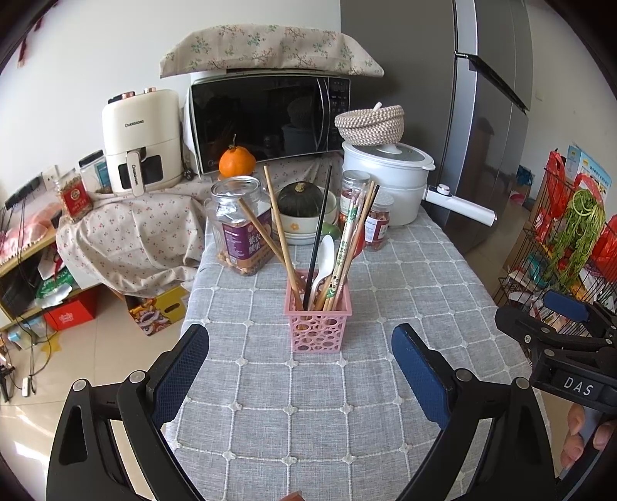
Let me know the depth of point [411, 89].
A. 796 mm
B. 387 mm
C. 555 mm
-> C. 555 mm
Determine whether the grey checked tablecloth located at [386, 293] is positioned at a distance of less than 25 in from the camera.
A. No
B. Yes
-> B. Yes
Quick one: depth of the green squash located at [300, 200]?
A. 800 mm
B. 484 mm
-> B. 484 mm
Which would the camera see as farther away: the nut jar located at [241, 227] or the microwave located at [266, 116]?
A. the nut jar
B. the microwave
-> B. the microwave
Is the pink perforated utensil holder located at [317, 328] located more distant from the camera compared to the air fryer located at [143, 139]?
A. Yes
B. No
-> B. No
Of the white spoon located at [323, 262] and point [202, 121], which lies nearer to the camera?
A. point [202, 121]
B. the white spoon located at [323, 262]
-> B. the white spoon located at [323, 262]
